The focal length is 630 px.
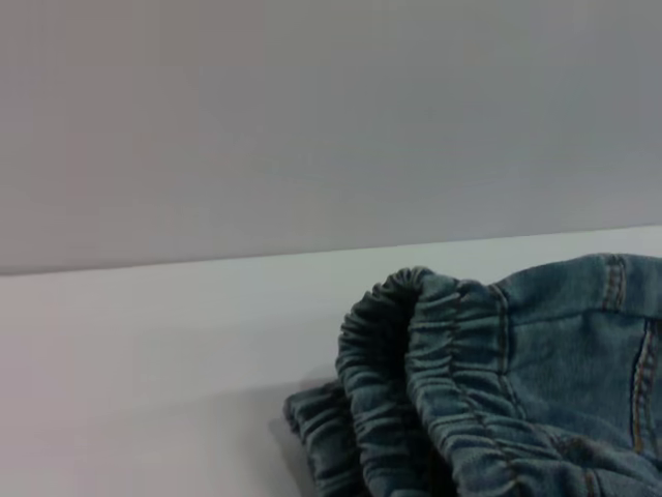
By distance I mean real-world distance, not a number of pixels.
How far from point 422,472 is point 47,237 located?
28.2cm

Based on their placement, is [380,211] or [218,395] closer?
[218,395]

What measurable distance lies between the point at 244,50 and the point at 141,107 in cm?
7.0

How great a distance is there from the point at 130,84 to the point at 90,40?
0.102 ft

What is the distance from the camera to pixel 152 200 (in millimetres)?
414

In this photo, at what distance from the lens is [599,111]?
1.572 feet

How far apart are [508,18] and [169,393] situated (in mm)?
311

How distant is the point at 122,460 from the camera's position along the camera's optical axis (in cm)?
30.2

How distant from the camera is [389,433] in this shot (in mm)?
264

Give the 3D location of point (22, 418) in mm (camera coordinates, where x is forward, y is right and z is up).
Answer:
(321, -152, -85)

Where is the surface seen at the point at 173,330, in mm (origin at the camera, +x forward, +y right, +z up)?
(387, -92, -49)

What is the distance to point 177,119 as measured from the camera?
15.19 inches

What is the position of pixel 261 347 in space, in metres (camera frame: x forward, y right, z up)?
(0.381, -0.038, -0.058)

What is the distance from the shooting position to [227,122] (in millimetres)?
397

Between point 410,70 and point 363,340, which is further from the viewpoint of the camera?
point 410,70

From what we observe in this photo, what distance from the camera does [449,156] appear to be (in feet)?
1.524

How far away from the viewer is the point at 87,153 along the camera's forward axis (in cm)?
38.2

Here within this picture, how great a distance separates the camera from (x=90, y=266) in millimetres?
429

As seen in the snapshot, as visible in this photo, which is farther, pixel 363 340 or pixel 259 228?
pixel 259 228

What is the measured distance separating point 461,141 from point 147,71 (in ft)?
0.735

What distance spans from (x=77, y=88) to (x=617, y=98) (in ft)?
1.241
